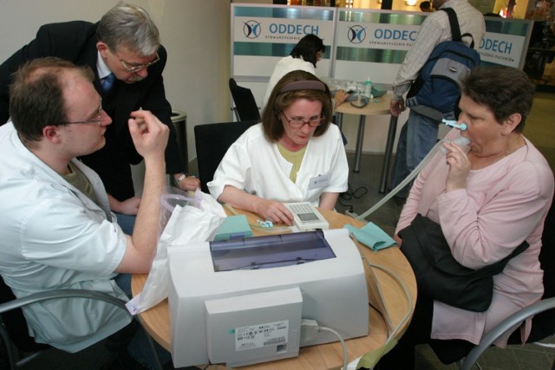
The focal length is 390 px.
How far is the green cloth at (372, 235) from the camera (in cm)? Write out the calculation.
Edge pixels: (344, 226), (395, 244)
Real span ≈ 18.4 cm
Apparent span = √((395 - 344)² + (244 - 226)²) = 54 px
Distance = focal length · real span / apparent span = 390 · 18.4 / 54 = 132.9 cm
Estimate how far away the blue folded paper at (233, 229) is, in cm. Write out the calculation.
Edge pixels: (213, 238), (253, 233)
Real span ≈ 12.1 cm
Apparent span = √((253 - 213)² + (238 - 233)²) = 40 px
Distance = focal length · real span / apparent span = 390 · 12.1 / 40 = 118.0 cm
